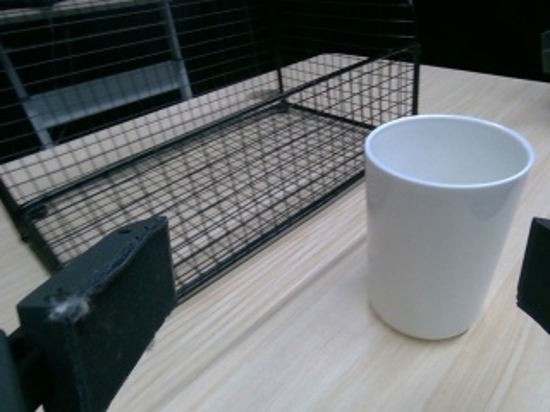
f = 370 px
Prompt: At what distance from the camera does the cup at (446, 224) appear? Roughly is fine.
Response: roughly 15 cm

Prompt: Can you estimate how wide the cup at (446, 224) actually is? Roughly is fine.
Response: roughly 6 cm

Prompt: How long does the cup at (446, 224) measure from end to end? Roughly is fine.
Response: roughly 12 cm

